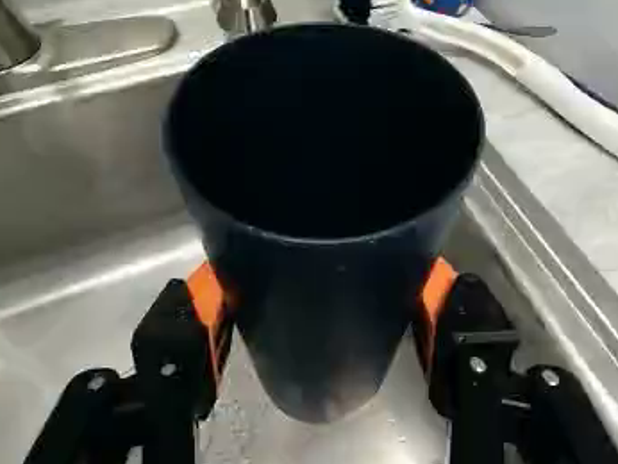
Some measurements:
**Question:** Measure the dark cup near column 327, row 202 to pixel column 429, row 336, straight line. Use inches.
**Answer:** 2.6

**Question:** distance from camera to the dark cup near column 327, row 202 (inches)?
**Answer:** 7.1

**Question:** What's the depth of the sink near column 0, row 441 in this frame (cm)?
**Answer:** 40.6

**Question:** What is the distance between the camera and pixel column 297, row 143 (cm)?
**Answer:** 16.0

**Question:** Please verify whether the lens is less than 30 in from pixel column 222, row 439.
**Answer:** Yes

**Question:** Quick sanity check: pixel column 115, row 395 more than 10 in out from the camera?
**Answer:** No

